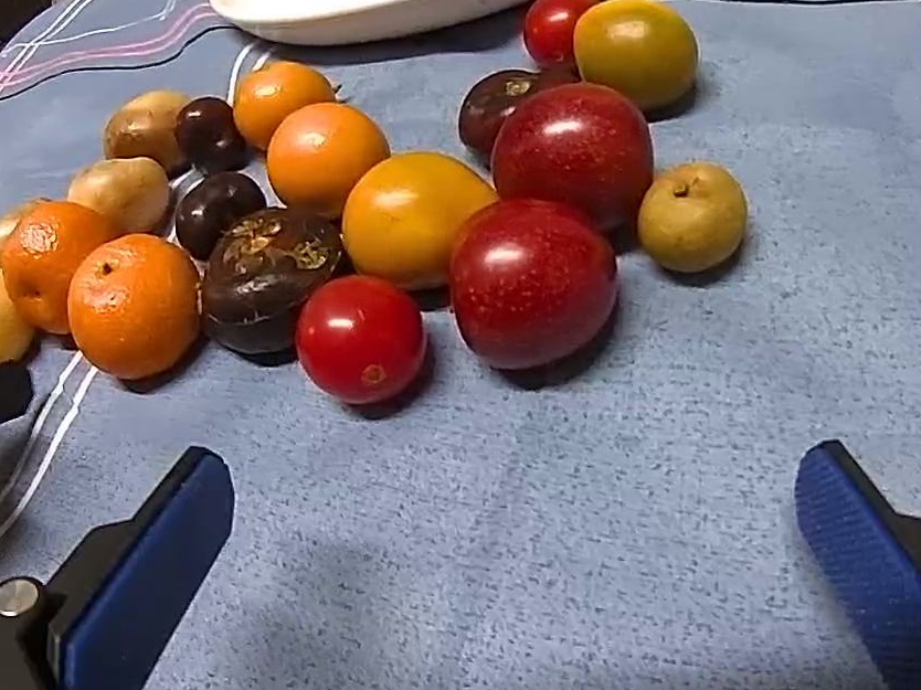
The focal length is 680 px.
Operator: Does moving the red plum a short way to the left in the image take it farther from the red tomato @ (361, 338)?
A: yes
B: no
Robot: B
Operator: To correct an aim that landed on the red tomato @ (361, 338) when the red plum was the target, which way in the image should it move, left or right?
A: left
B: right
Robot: B
